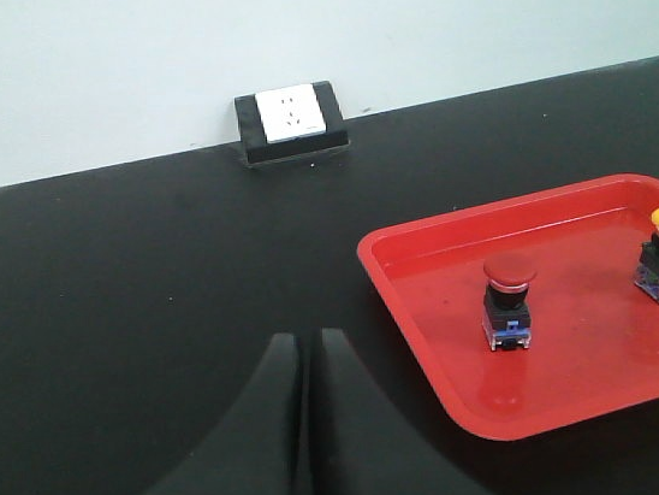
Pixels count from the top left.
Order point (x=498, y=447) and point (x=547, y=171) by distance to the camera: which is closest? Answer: point (x=498, y=447)
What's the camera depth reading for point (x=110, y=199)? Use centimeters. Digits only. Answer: 78.4
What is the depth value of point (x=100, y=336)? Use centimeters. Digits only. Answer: 55.8
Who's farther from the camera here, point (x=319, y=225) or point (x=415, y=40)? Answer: point (x=415, y=40)
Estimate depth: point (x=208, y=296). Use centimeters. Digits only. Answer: 59.2
